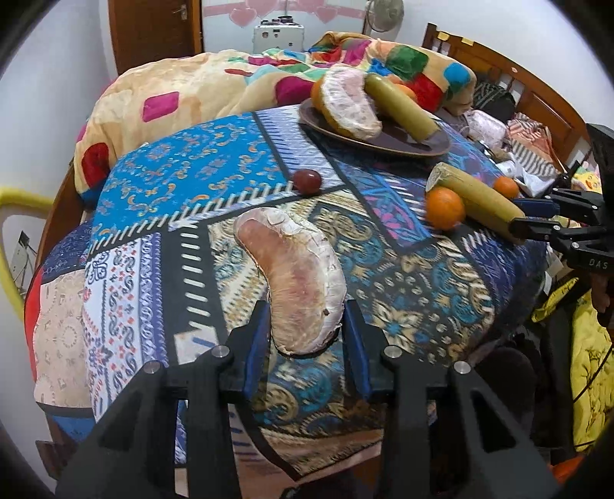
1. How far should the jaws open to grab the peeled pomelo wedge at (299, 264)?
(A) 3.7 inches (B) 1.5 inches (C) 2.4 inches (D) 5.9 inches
(B) 1.5 inches
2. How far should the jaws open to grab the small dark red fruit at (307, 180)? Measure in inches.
0.9 inches
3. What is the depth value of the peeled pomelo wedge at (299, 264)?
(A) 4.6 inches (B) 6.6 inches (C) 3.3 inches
(A) 4.6 inches
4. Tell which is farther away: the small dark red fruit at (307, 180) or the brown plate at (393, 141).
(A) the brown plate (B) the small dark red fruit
(A) the brown plate
